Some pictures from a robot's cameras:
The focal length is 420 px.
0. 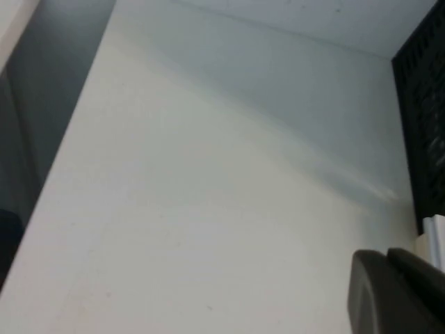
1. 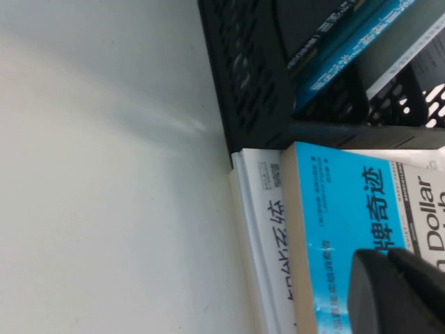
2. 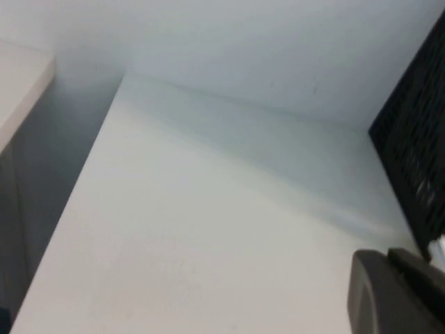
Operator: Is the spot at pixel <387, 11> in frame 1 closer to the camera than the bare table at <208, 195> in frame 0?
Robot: yes
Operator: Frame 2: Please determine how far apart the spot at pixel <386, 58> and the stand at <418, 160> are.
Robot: 16.5cm
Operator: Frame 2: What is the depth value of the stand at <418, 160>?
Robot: 51.1cm
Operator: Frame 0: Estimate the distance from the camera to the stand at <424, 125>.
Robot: 48.9cm
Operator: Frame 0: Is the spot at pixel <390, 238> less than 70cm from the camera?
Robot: yes
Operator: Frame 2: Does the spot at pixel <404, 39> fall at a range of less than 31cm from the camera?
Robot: no
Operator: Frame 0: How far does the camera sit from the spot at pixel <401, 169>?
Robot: 49.0cm
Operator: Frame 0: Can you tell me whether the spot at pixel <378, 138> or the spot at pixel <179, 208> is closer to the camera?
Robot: the spot at pixel <179, 208>
